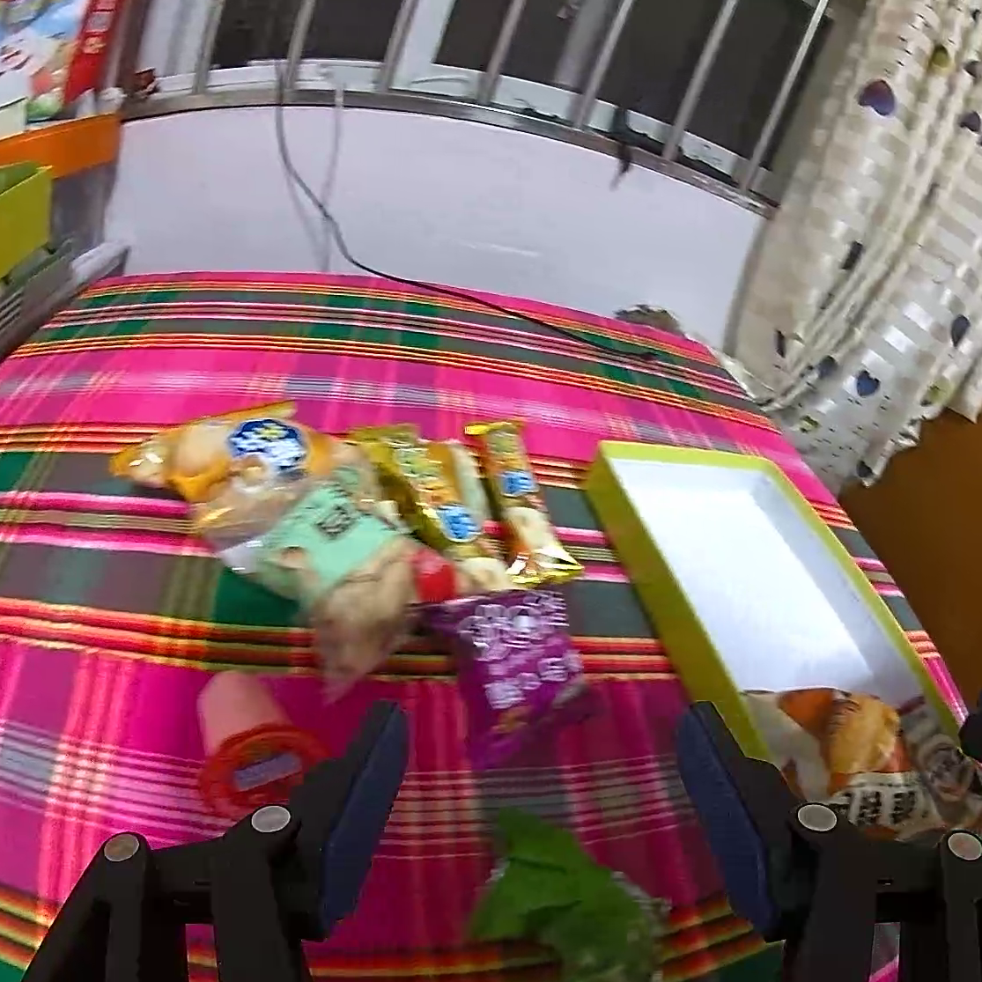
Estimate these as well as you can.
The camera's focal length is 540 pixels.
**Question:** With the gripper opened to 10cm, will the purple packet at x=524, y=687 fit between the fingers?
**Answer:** yes

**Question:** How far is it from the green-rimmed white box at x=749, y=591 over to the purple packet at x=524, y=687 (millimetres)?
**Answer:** I'd say 179mm.

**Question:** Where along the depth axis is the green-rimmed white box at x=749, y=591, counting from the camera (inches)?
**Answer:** It's about 12in away.

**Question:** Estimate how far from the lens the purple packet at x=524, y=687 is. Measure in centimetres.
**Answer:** The depth is 19cm.

